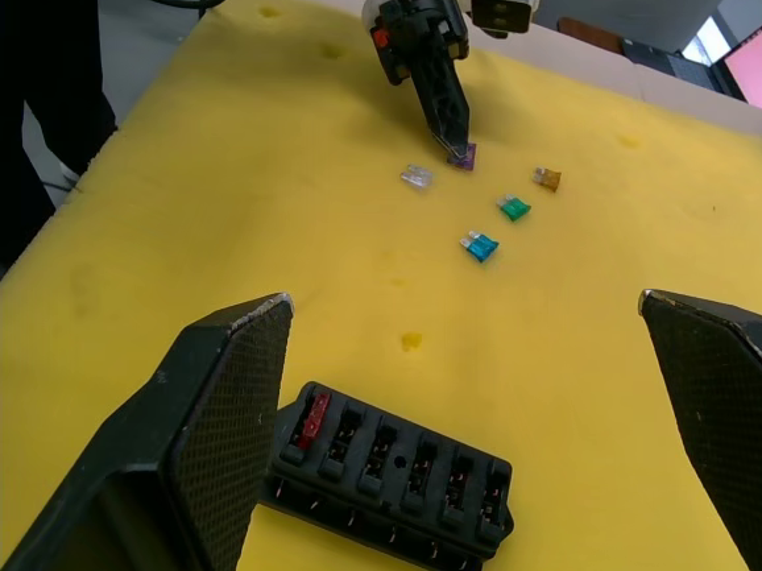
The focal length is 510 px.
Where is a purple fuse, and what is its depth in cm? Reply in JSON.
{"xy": [464, 162], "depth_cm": 34.6}
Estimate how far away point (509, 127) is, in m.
0.385
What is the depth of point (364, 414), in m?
0.198
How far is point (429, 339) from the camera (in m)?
0.255
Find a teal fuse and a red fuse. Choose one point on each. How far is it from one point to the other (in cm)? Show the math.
Teal fuse: at (479, 244), depth ≈ 30.2 cm
Red fuse: at (321, 402), depth ≈ 19.0 cm
Offset in the image plane ≈ 9.6 cm
Depth offset = 30.2 - 19.0 = 11.2 cm
Distance = √(offset in the image plane² + depth offset²) = √(9.6² + 11.2²) = 14.8 cm
